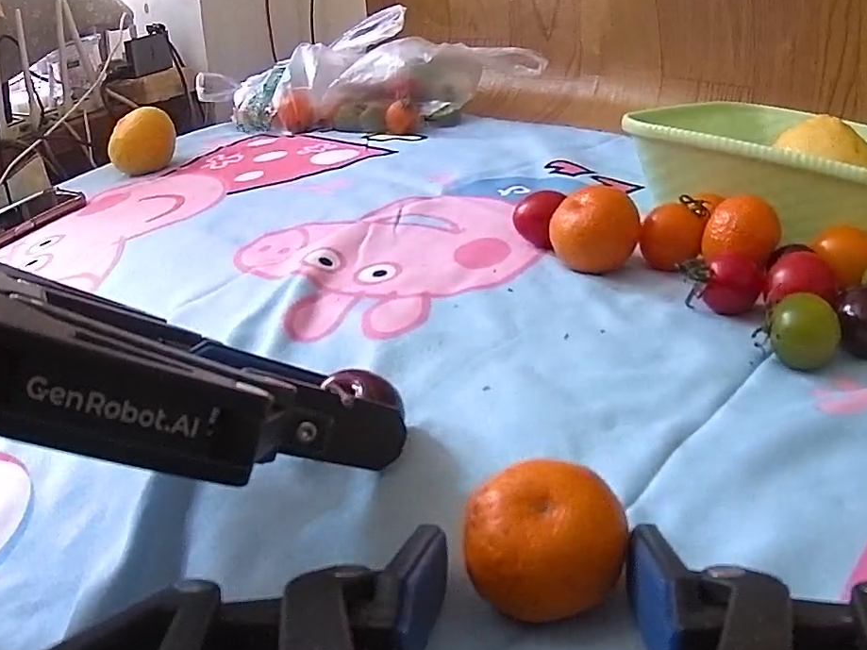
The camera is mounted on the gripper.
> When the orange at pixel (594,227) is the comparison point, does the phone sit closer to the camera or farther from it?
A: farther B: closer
A
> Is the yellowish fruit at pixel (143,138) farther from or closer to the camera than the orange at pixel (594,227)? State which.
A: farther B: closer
A
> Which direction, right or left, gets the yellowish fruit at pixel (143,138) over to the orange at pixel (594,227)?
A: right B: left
A
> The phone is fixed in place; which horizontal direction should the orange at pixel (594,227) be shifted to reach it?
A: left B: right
A
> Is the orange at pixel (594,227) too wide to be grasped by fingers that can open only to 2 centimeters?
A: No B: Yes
B
